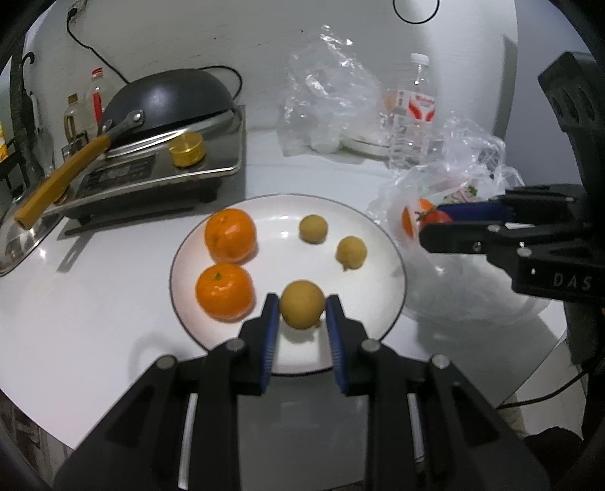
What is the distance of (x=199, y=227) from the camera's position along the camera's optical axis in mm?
189

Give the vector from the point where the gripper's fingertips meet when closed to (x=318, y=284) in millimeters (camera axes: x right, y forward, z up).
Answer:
(14, 51, 3)

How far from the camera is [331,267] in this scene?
195 millimetres

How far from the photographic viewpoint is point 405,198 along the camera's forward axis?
8.19 inches

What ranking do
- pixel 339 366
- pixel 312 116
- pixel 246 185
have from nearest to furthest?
1. pixel 339 366
2. pixel 246 185
3. pixel 312 116

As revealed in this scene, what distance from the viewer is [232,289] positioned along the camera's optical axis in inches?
5.37

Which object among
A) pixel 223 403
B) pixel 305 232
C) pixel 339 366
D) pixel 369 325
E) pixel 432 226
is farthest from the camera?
pixel 305 232

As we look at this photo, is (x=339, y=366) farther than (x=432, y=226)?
No

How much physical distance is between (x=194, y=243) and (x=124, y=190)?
0.12 metres

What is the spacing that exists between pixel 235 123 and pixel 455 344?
385mm

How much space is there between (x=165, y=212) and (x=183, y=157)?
0.329 feet

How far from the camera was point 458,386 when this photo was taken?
49 mm

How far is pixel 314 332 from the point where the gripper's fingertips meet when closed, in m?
0.03

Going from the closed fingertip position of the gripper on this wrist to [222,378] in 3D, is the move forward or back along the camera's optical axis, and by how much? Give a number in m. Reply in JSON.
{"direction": "back", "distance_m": 0.071}

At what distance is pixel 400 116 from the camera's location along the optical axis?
312mm

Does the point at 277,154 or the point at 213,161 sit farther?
the point at 277,154

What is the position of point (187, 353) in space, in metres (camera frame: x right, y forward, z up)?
(-0.079, 0.135, -0.076)

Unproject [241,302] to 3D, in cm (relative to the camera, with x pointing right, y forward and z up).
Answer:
(-3.8, 14.0, -3.7)

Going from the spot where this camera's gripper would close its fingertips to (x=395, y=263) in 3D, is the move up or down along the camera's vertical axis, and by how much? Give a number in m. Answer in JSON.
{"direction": "up", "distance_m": 0.020}

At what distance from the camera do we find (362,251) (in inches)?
7.29

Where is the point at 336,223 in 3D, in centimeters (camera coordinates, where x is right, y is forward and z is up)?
(3.4, 22.2, 2.0)

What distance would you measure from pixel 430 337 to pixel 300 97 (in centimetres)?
38.7

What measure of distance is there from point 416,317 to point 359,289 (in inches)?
2.08

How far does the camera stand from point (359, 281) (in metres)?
0.18

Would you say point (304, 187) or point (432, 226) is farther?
point (304, 187)

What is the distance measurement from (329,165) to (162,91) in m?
0.32

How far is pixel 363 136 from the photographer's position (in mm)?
396
